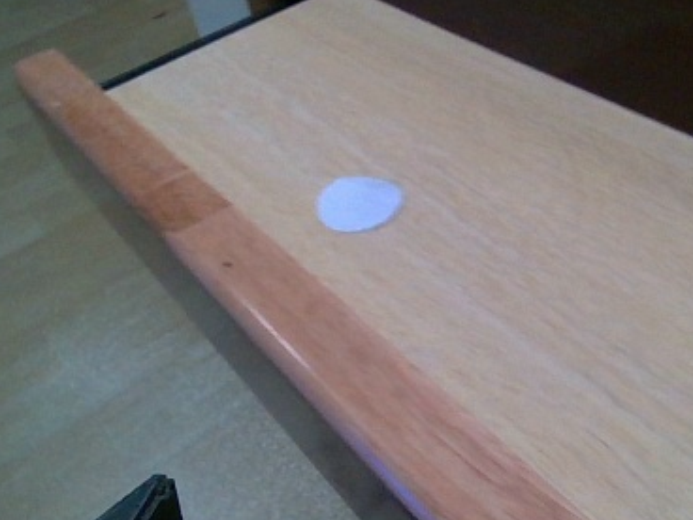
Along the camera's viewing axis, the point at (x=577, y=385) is 0.16m out.
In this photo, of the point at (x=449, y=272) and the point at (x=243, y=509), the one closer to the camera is the point at (x=449, y=272).
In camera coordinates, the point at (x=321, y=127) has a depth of 0.27m.
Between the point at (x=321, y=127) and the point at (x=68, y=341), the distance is 1.16m.
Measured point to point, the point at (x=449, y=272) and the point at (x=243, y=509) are 0.86m apart.
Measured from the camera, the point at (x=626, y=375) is 0.16m away.
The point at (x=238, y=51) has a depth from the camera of 0.32m.
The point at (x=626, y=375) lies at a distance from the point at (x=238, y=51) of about 0.22m.
